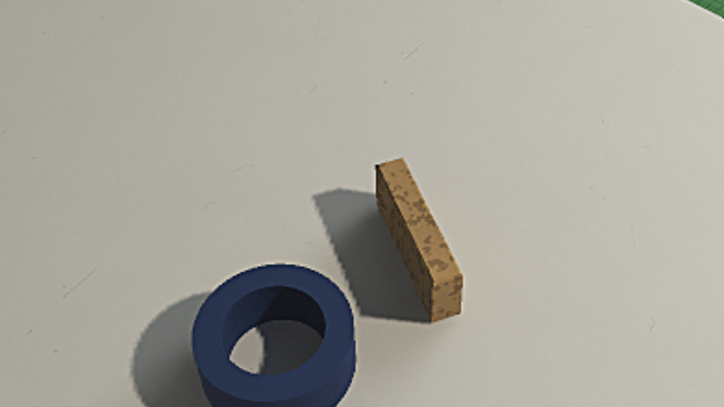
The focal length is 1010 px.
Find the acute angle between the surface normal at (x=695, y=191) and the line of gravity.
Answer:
0°
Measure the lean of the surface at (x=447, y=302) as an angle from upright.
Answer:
0°
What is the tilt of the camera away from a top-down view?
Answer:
40°
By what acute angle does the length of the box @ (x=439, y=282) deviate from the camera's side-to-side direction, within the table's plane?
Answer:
71°
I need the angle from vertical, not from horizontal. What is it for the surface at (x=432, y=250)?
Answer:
89°
